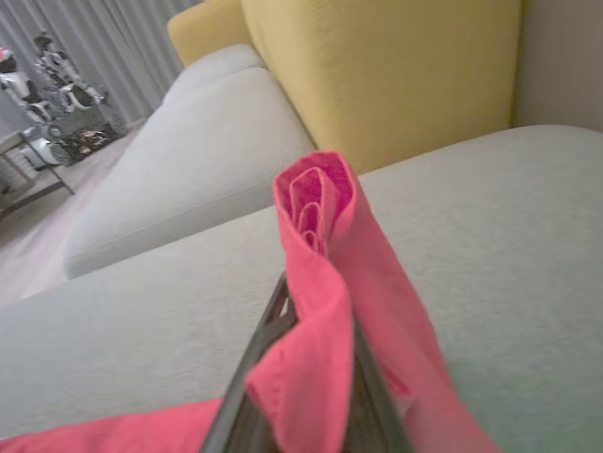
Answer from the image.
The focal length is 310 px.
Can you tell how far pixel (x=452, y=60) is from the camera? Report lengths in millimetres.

447 mm

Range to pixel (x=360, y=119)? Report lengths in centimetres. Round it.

48 cm

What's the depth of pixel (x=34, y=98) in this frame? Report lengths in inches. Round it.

116 in

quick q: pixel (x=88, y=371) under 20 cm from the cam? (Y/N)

N

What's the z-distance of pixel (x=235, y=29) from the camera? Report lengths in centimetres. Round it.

244 cm

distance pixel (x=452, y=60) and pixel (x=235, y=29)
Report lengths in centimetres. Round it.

246 cm

